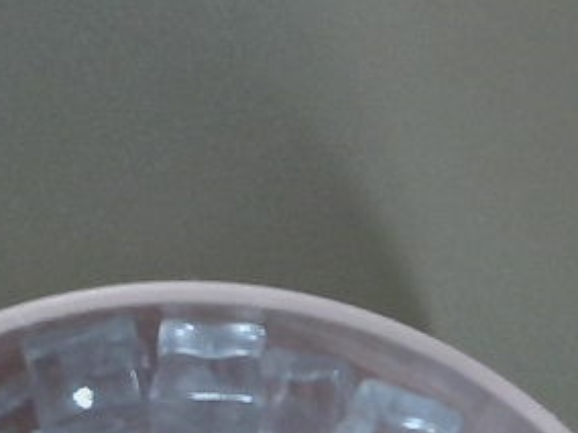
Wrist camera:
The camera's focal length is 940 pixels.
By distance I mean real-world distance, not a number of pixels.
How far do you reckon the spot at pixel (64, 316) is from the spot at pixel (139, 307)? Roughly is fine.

13 mm

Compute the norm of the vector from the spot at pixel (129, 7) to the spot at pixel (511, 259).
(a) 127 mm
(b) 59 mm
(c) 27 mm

a

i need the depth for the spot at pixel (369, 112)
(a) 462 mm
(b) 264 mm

b

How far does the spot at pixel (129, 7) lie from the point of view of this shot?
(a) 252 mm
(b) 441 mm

a

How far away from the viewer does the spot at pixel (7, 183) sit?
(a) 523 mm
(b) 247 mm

b

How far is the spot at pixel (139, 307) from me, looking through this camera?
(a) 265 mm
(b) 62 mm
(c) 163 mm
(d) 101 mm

c

